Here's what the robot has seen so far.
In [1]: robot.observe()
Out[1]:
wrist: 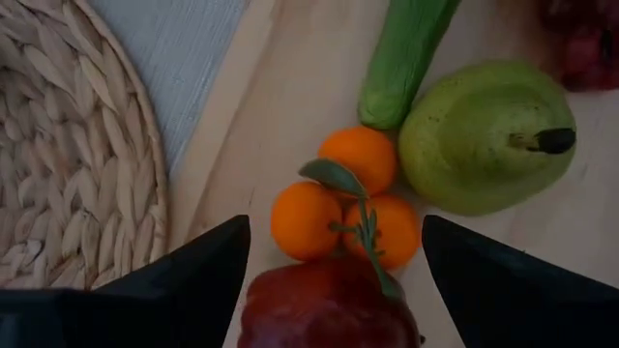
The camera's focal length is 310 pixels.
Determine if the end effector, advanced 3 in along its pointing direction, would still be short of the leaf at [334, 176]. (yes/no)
no
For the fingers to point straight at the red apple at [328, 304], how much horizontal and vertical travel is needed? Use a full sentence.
The gripper is lined up with the red apple at [328, 304] once it moves 0.1 in left and 1.9 in down.
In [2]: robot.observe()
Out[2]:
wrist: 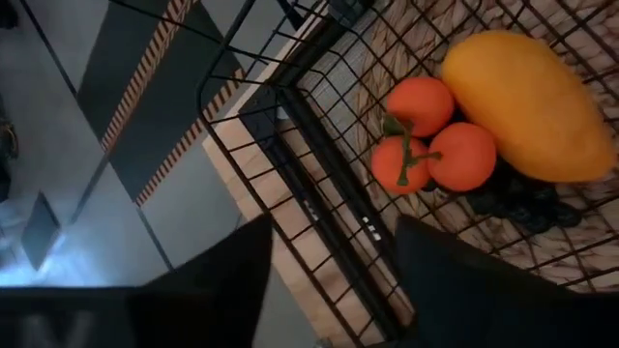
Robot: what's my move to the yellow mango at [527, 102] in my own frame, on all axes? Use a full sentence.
From the current fingertip position, the yellow mango at [527, 102] is reached by moving 4.7 in right, 1.3 in up and 3.7 in forward.
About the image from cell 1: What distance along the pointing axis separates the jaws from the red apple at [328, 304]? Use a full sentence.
Ignoring sideways offset, the red apple at [328, 304] is ahead of the fingertips along the approach axis by 0.6 in.
